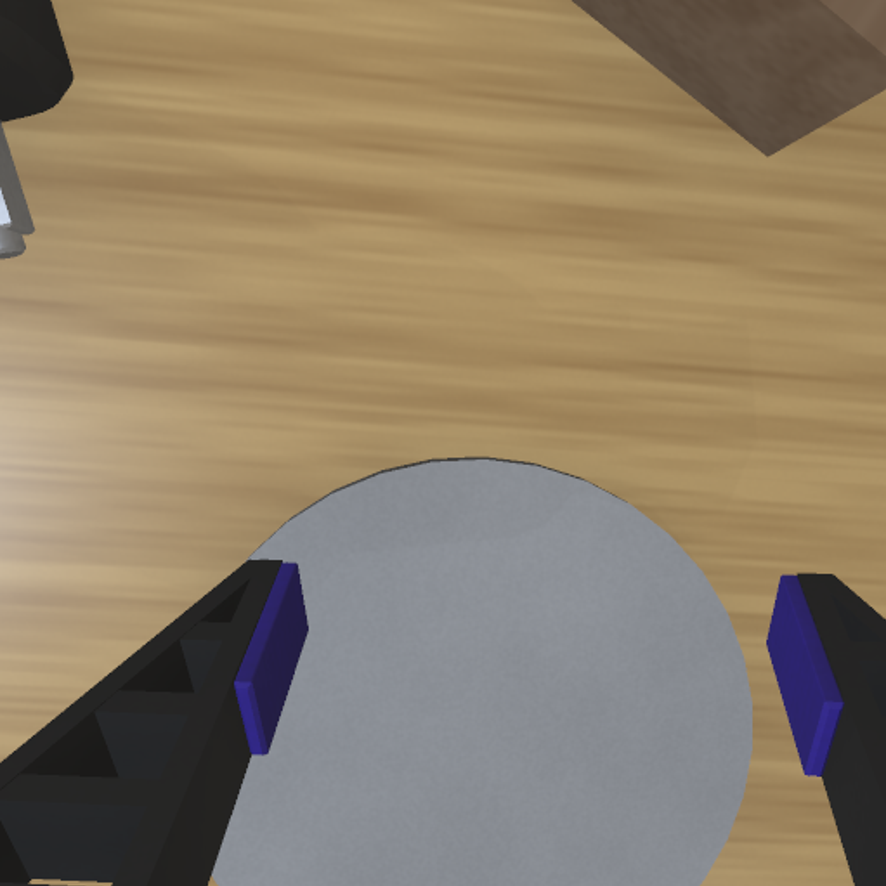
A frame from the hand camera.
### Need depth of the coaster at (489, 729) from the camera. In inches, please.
Approximately 5.2 inches.

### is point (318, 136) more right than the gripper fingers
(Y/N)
N.

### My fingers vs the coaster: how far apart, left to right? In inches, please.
Left by 0.2 inches.

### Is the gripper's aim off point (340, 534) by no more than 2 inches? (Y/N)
Y.

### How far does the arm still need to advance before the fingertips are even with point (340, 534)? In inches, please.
Approximately 0.5 inches.

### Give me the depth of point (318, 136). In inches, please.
Approximately 4.8 inches.

